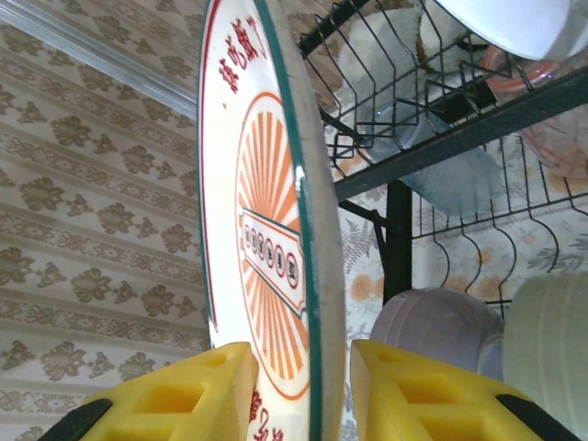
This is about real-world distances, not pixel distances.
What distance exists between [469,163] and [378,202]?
0.686 ft

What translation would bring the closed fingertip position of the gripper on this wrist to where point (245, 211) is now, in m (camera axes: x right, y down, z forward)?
(-0.029, -0.040, 0.102)

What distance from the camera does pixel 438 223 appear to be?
0.453m

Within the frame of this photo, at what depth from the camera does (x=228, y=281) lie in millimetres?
219

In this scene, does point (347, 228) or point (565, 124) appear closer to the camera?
point (565, 124)

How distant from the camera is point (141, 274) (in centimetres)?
75.5

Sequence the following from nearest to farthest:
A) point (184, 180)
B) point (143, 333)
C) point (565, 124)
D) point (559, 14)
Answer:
point (559, 14) < point (565, 124) < point (143, 333) < point (184, 180)

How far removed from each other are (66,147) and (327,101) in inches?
21.42

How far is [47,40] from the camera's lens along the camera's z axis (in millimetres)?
713

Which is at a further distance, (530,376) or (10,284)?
(10,284)

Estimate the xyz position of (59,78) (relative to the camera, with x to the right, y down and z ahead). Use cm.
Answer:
(-48.2, -28.7, 71.9)

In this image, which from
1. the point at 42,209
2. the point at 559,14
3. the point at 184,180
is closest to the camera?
the point at 559,14

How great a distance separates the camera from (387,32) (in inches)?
20.13

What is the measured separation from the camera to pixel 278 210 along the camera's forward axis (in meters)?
0.140

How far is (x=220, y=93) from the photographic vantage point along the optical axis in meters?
0.178

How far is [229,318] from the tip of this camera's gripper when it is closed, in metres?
0.129

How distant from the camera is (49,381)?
0.631m

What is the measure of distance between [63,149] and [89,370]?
43.2 cm

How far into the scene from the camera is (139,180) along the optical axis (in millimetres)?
784

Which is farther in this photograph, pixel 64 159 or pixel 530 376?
pixel 64 159

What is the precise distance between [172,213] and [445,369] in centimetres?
80.9

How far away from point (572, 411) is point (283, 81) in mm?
210

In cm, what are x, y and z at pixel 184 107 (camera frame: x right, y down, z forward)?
(-27.0, -27.2, 85.9)

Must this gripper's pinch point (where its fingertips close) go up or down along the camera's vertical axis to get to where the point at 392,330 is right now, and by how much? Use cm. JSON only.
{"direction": "down", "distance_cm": 4.8}

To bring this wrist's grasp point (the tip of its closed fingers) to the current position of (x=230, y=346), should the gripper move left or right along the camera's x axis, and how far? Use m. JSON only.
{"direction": "left", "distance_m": 0.017}

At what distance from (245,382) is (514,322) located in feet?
0.630

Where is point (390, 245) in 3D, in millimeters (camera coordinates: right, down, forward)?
(109, 30, 421)
